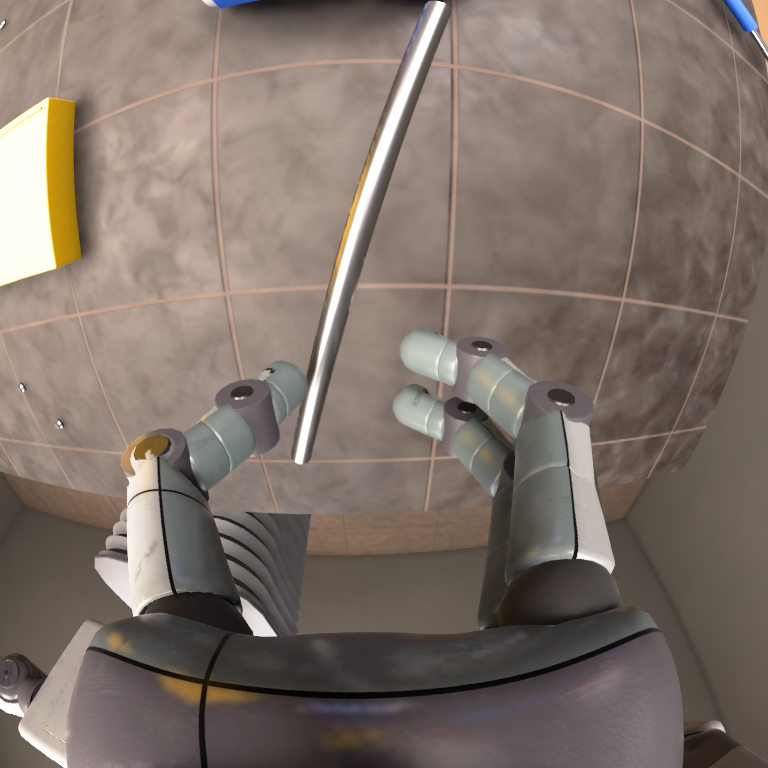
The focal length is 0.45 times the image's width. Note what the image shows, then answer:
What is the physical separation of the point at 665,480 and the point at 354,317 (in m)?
2.065

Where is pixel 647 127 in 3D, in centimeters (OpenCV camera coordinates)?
(21.3, -20.7, 16.6)

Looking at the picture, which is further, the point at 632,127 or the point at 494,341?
the point at 632,127

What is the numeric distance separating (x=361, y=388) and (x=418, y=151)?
0.592 feet

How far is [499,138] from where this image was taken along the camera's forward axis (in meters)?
0.183

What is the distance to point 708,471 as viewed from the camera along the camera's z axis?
1121mm

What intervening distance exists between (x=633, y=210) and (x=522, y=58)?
146 millimetres

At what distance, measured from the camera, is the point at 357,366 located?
0.264 metres

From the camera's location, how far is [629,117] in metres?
0.164

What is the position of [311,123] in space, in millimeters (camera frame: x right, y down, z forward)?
(-46, -166, 174)

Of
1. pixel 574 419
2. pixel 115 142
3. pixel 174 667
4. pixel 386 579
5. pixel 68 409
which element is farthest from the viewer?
pixel 386 579

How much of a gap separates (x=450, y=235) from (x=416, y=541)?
1692 mm

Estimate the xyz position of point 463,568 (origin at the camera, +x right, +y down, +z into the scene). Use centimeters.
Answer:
(41.3, 95.9, 159.6)

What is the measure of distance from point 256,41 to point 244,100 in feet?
0.155

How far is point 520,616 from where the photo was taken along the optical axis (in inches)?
1.43

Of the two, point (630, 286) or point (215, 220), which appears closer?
point (215, 220)

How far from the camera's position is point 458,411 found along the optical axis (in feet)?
0.373

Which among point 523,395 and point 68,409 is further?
point 68,409

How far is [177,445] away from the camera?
0.253ft

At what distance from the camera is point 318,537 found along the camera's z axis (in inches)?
62.53

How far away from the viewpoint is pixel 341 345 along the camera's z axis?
0.836 ft

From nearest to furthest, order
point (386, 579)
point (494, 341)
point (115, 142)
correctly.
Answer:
1. point (494, 341)
2. point (115, 142)
3. point (386, 579)
